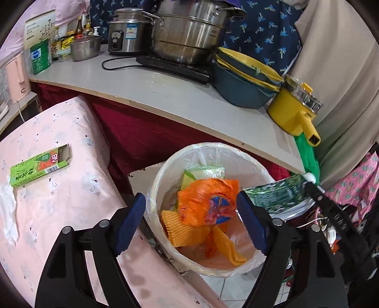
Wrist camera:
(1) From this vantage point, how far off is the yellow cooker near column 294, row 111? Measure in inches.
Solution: Its depth is about 13.9 in.
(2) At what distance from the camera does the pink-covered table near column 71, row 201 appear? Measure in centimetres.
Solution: 16.2 cm, roughly.
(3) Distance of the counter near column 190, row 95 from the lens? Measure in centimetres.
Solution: 37.9 cm, roughly.
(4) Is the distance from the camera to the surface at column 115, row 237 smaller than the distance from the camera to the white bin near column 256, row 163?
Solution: yes
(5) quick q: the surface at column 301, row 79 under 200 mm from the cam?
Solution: no
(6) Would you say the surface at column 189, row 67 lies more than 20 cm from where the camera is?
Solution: yes
